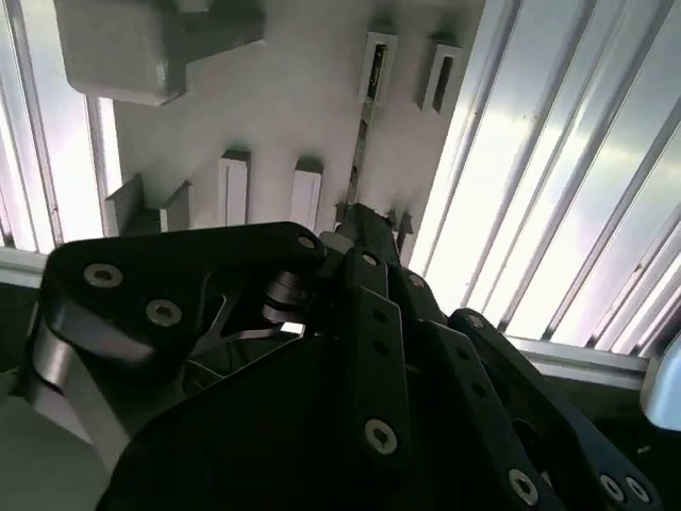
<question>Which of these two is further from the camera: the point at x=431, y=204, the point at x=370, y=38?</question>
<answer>The point at x=431, y=204.</answer>
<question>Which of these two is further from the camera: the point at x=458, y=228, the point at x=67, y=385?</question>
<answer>The point at x=458, y=228.</answer>
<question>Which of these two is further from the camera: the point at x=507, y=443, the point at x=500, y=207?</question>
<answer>The point at x=500, y=207.</answer>
